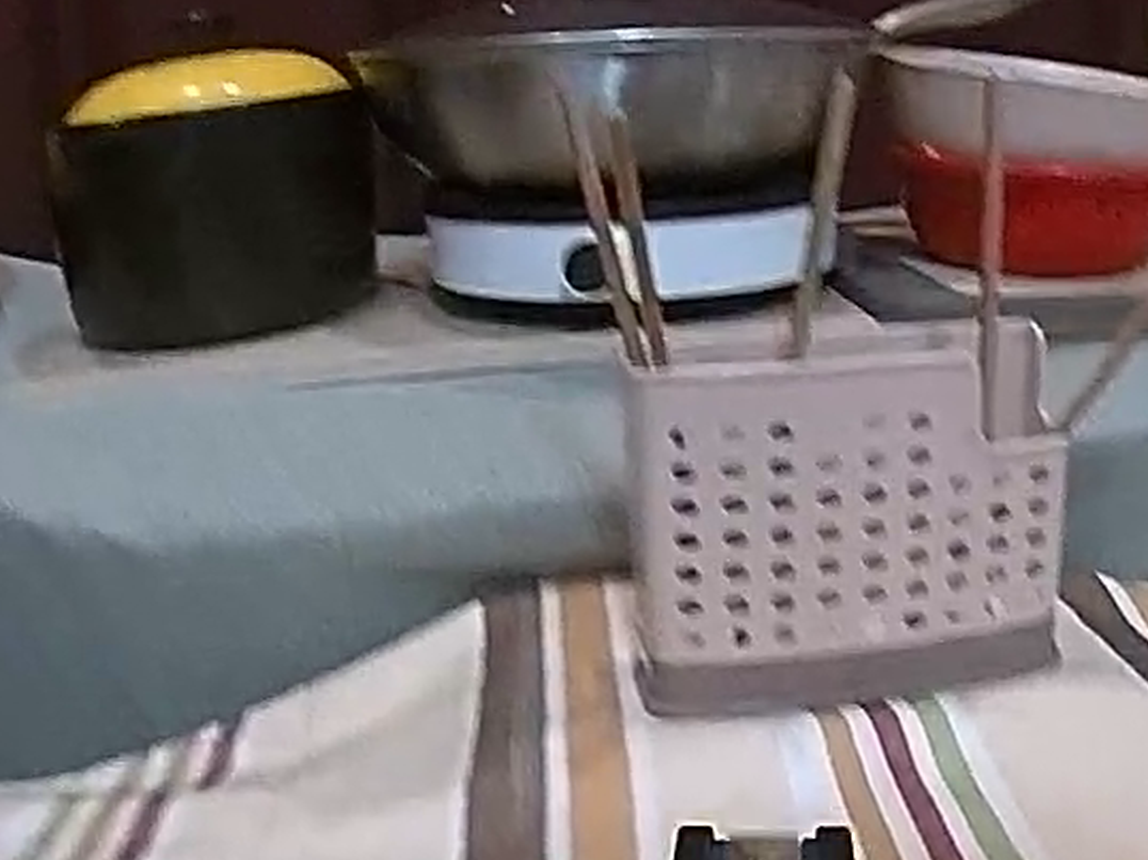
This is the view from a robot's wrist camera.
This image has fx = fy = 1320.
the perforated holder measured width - 18.4 centimetres
